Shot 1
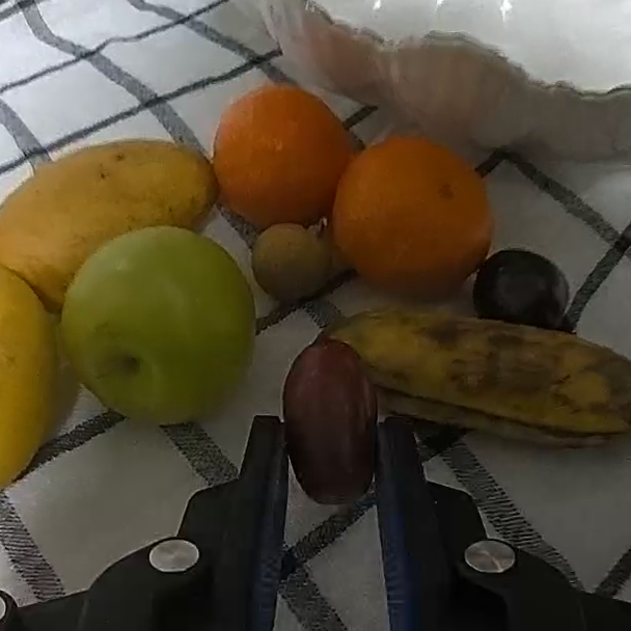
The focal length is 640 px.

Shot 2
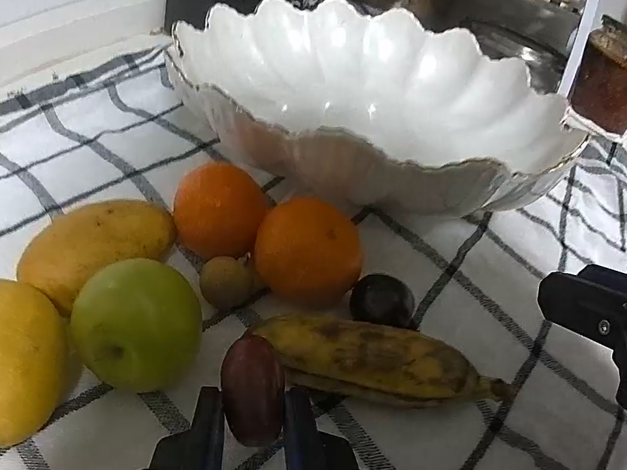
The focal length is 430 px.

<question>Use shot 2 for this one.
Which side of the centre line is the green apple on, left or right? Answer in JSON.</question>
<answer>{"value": "left"}</answer>
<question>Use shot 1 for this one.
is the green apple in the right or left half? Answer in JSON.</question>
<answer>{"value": "left"}</answer>
